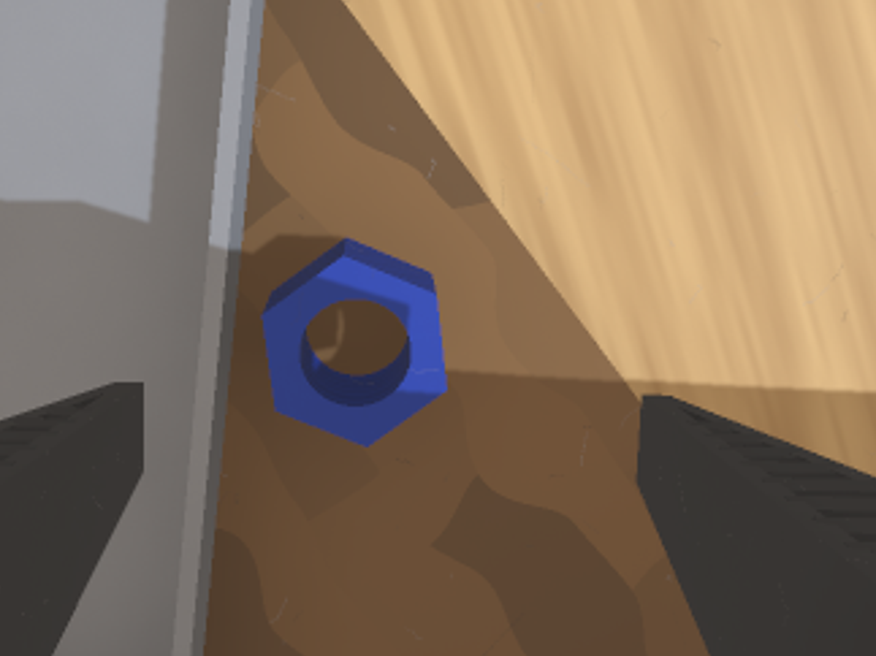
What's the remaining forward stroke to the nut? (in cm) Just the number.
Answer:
6.1
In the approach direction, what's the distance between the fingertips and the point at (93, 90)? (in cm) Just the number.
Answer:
6.7
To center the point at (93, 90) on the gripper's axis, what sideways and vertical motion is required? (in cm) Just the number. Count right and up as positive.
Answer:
(-6.8, 5.6)
